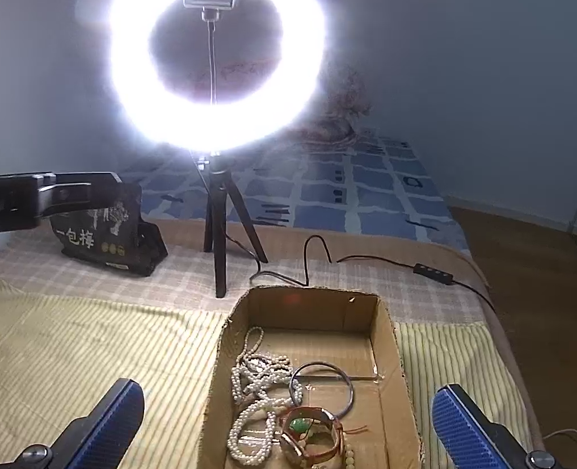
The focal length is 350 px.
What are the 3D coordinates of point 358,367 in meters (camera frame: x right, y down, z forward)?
(0.081, 0.150, 0.373)

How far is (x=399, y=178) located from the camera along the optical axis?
41.75 inches

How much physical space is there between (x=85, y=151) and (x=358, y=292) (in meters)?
0.866

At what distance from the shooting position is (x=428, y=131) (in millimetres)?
1584

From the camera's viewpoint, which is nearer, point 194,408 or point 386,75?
point 194,408

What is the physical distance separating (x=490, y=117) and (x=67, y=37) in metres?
1.767

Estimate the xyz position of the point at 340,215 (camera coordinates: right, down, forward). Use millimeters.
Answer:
(115, -43, 776)

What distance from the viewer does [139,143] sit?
1.148 m

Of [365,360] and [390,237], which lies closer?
[365,360]

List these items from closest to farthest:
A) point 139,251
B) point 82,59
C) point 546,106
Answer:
point 139,251 → point 82,59 → point 546,106

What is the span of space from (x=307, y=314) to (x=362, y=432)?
0.162 metres

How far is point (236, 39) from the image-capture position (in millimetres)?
375

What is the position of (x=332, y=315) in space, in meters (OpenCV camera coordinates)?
(0.054, 0.099, 0.418)

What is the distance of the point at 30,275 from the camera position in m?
0.508

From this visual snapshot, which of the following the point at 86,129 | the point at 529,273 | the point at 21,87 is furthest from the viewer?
the point at 529,273

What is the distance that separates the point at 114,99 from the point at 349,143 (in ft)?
2.632

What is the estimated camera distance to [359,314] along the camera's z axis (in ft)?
1.357

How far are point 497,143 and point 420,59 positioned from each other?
58.2 cm

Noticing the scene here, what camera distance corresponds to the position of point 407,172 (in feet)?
3.688

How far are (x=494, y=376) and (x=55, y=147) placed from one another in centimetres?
102.3

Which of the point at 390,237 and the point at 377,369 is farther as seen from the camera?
the point at 390,237

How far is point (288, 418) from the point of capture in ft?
0.960

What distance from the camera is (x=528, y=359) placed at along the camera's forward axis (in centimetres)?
81.4
